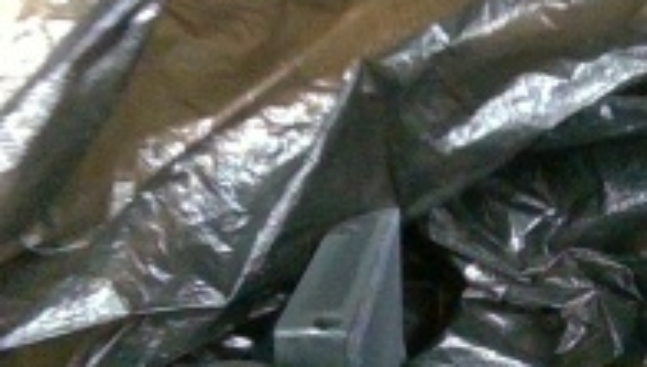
**Let me check the distance from point [222, 365] to point [47, 4]. Report lengths in inches. Return JSON.**
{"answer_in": 2}

**Let me check the distance from point [351, 342] to point [31, 11]. Report lengths in inches. Return JSON.**
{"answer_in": 2}

**Is point [47, 4] less than 5 inches from the camera? Return JSON.**
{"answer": true}

